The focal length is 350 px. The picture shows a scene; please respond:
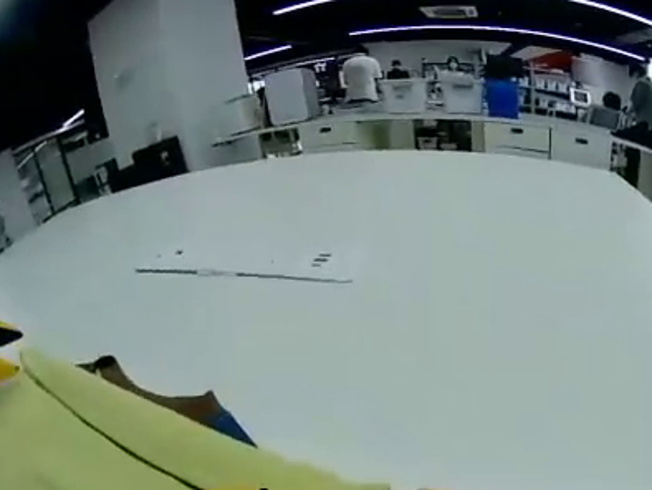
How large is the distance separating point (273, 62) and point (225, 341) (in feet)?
21.782

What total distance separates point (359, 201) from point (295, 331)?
284mm

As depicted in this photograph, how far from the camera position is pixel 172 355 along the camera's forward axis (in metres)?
0.235

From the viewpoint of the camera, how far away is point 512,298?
0.772 ft

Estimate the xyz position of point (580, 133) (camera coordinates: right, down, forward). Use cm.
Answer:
(143.1, -75.6, 157.6)

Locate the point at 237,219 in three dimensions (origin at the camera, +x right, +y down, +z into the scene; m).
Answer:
(-0.128, -0.041, 0.500)

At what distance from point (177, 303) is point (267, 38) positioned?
6435 mm

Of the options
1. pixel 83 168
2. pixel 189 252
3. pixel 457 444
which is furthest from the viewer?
pixel 83 168

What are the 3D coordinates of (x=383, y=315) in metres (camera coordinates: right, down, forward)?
(0.040, 0.049, 0.240)

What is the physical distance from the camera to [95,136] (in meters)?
2.847

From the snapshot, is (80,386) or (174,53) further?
(174,53)

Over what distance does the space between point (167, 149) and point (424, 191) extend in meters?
2.491

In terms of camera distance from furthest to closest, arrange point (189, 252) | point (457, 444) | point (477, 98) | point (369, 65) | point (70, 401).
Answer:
point (369, 65) > point (477, 98) > point (189, 252) > point (70, 401) > point (457, 444)

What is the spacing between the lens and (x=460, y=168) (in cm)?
62.3

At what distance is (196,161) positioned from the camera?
2.642m

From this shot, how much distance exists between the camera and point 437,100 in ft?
6.855

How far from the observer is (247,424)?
0.166 metres

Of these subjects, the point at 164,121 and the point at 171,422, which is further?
the point at 164,121

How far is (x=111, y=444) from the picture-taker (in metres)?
0.154

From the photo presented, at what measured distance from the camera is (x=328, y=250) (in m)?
0.349

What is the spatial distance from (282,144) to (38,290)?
3.230 metres

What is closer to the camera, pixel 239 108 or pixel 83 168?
pixel 239 108

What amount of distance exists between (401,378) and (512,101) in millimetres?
2188
